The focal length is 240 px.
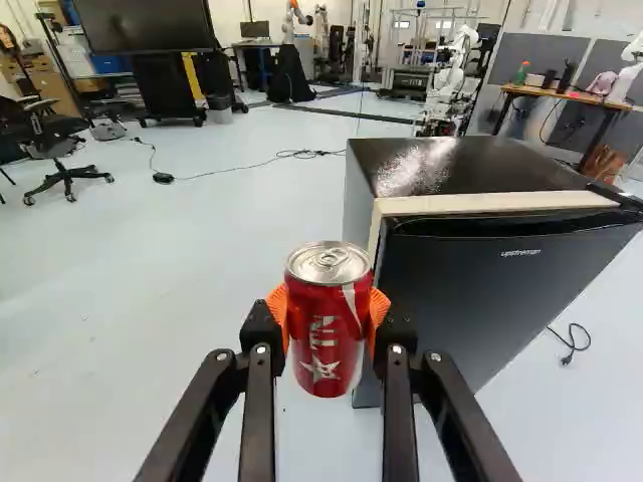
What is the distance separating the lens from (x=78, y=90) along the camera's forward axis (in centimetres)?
383.6

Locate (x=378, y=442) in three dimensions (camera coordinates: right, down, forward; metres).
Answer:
(0.151, 0.620, 0.781)

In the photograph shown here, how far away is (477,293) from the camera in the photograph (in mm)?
468

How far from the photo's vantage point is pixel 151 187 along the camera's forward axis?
2163 millimetres

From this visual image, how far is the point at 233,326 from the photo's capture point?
109.6cm

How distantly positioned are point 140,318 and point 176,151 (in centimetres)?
255.3

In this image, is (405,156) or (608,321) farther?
(608,321)

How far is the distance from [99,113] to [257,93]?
11.654ft

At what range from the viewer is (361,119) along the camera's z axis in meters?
4.12

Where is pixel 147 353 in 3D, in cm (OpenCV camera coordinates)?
(-76.7, 42.4, 99.0)

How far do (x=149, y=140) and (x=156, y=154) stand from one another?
0.67 m

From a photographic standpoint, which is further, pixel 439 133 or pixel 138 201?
pixel 439 133

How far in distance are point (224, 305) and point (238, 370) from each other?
1.19m

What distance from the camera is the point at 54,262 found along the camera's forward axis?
4.603 feet

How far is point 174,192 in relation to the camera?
209.4 cm

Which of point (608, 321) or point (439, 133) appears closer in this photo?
point (608, 321)

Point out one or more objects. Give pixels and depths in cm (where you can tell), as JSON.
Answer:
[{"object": "red can", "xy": [329, 346]}, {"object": "pale floor", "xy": [152, 302], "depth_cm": 119.3}, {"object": "black fridge", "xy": [492, 291], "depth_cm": 46.8}]

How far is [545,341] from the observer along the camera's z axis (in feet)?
3.57
